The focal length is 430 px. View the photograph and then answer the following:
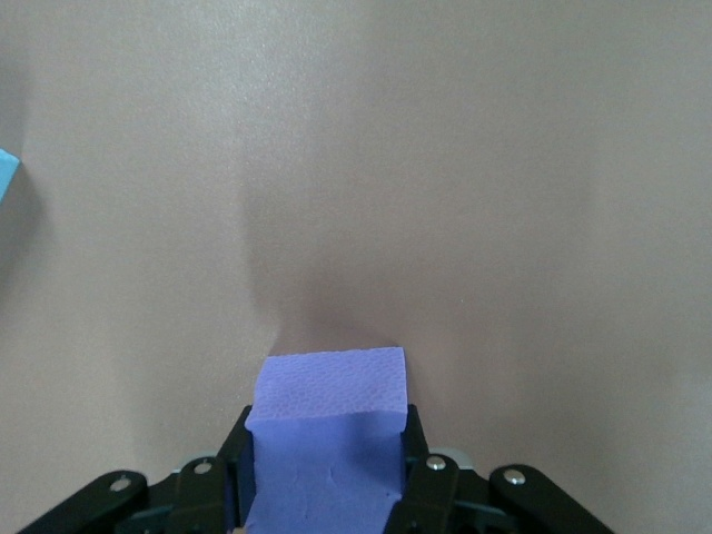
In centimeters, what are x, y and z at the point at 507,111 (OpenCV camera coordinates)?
(6.0, -6.4, 17.3)

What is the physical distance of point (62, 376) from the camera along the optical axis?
0.628 ft

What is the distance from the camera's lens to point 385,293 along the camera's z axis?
0.617 ft

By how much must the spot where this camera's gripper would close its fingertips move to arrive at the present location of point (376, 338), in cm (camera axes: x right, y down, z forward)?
(1.9, -2.9, 2.8)

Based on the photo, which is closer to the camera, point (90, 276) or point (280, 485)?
point (280, 485)

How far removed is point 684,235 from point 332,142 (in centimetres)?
15.6

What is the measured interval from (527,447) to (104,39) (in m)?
0.253

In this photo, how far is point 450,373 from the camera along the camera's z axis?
19.4 centimetres

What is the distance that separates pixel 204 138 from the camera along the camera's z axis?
17.5 centimetres

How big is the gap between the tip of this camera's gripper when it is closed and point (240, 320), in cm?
6.0

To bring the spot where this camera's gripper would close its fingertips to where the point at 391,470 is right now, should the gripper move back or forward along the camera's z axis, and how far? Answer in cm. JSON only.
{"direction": "back", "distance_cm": 3.5}

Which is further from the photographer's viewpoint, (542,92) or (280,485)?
(542,92)

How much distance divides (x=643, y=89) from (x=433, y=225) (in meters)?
0.100

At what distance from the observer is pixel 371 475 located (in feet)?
0.423

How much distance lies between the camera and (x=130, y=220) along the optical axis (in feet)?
0.592

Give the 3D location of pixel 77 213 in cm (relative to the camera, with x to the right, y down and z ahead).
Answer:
(-11.9, -2.3, 18.0)

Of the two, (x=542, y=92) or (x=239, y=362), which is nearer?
(x=542, y=92)

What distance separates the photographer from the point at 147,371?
191 mm

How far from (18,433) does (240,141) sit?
0.168 meters

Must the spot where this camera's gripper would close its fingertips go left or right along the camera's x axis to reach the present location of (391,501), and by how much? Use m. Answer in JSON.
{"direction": "right", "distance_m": 0.021}

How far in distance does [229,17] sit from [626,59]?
0.158 m

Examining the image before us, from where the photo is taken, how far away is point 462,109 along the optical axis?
0.174 meters

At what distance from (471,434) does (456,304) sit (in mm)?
63

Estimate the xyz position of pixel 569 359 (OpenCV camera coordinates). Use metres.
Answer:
(0.095, 0.041, 0.194)

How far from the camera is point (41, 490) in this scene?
0.658 ft
